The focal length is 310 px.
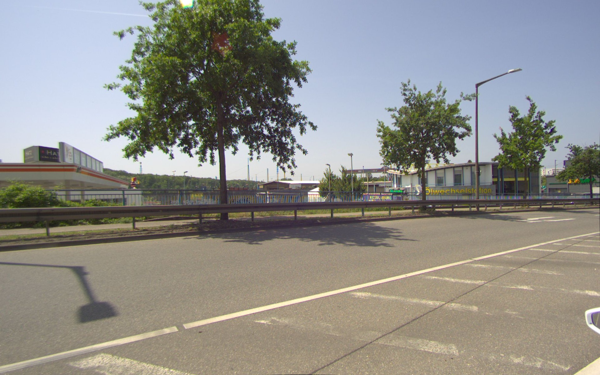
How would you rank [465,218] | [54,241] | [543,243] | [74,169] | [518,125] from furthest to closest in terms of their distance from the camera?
[518,125], [74,169], [465,218], [543,243], [54,241]

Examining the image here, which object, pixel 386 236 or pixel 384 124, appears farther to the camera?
pixel 384 124

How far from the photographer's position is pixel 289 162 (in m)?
13.8

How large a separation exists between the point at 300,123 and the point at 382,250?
25.2ft

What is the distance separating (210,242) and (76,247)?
2.98 meters

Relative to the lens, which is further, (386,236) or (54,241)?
(386,236)

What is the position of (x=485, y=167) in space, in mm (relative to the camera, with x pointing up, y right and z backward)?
(2956, 25788, -43324)

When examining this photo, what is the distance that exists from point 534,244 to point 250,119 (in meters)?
10.2

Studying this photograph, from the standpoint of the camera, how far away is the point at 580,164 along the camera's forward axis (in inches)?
1186

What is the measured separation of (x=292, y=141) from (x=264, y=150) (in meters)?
1.50

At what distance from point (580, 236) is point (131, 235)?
14.0 m

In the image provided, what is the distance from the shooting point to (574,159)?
104 ft

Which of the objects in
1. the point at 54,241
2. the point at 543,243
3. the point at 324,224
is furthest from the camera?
the point at 324,224

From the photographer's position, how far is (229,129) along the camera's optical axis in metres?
14.4

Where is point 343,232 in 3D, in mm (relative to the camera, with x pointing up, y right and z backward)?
(-1349, 1326, -9972)

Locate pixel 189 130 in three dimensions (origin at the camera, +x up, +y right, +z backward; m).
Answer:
(2.43, -4.83, -13.17)

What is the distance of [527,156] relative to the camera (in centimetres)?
2433

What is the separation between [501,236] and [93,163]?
2684cm

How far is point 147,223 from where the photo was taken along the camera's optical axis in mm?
11031

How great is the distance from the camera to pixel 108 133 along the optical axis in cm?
1011

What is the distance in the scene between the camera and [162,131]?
1264 cm

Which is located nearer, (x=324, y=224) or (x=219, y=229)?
(x=219, y=229)

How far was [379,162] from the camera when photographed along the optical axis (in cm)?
1841
